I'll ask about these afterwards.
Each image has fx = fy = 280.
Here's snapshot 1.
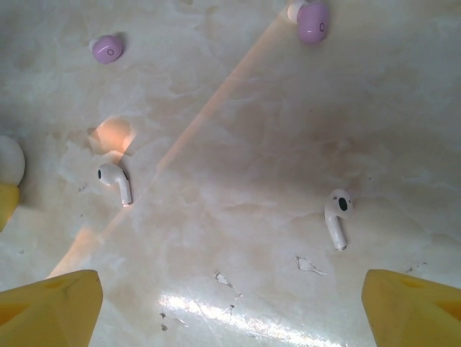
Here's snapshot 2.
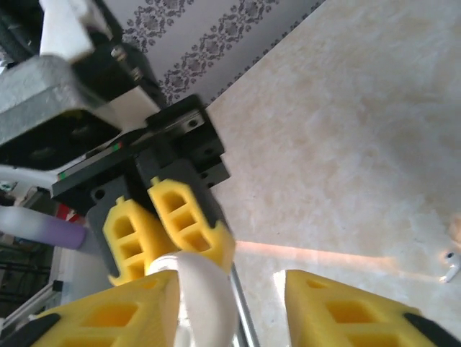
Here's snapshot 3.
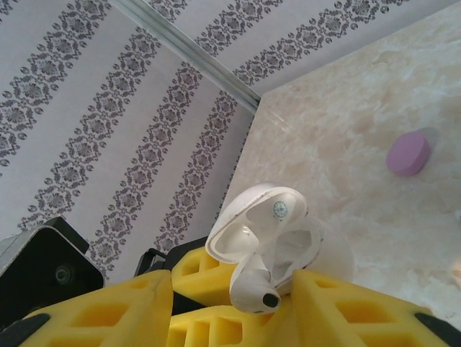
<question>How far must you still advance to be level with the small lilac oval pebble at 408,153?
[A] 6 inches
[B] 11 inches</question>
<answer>B</answer>
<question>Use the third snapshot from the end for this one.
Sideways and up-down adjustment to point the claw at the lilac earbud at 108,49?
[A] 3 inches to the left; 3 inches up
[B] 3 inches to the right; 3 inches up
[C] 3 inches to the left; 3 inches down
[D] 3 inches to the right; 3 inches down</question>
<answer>A</answer>
